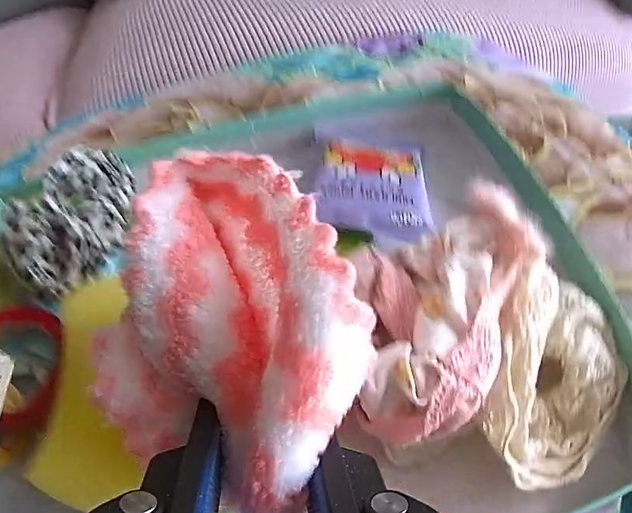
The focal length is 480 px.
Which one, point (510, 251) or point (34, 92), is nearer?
point (510, 251)

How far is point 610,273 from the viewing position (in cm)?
18.6

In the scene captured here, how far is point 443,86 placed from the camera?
0.260m

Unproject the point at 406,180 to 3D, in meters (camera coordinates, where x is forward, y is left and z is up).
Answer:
(0.210, -0.041, 0.034)

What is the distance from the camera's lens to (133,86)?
401mm

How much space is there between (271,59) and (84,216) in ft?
0.787

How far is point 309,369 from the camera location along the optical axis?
94 millimetres

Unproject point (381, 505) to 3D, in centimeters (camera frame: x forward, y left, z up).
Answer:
(7.7, -1.3, -4.4)

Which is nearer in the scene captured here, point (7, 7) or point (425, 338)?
point (425, 338)

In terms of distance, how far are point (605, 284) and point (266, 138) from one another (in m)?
0.188

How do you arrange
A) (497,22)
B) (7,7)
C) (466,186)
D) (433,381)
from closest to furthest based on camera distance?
(433,381) < (466,186) < (497,22) < (7,7)

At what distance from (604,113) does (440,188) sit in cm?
48.9

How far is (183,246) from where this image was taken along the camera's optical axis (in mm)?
112

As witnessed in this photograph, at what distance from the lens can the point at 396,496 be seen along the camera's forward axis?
0.261 ft

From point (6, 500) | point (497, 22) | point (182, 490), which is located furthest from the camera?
point (497, 22)

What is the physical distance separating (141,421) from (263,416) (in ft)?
0.131

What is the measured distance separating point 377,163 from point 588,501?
0.166 meters

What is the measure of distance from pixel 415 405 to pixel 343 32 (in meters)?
0.376

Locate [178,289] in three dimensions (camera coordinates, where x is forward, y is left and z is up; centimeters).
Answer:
(10.8, 3.2, -0.8)

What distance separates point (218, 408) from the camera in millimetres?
103

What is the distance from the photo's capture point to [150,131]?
0.313 m

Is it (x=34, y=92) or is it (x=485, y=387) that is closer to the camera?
(x=485, y=387)

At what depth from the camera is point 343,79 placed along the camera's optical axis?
329mm
